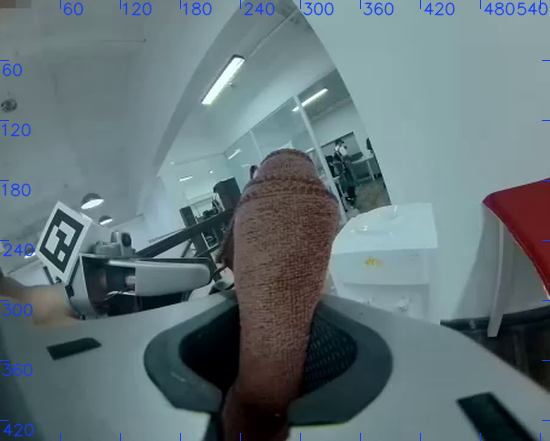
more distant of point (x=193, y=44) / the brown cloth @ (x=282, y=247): point (x=193, y=44)
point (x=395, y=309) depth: 0.438 m
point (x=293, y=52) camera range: 2.176 m
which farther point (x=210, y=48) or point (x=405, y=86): point (x=210, y=48)
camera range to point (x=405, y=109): 0.535 m
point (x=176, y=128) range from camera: 1.838 m
